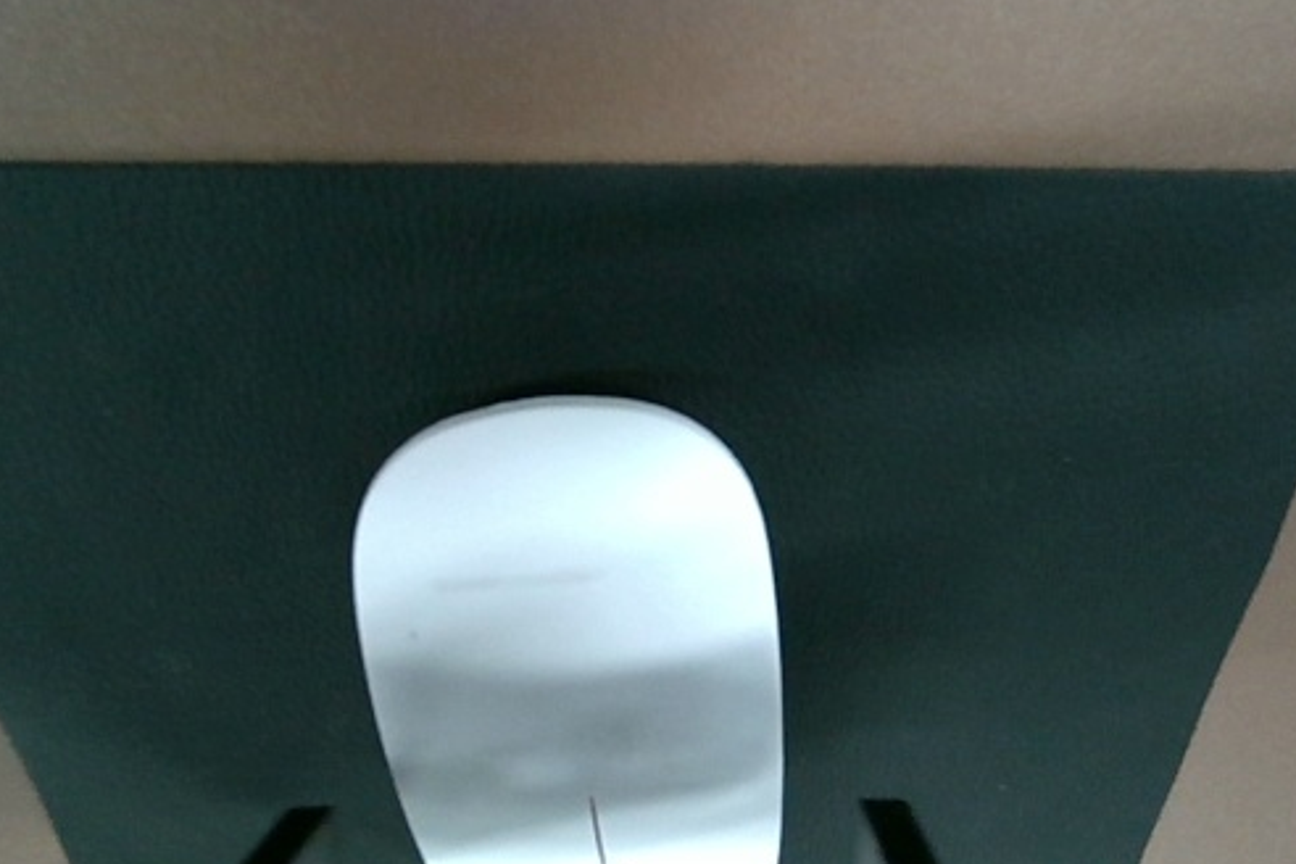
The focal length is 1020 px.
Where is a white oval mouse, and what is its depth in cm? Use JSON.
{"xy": [567, 583], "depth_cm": 13.8}
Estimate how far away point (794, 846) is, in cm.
19.9
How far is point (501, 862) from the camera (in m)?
0.17
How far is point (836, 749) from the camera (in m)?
0.18
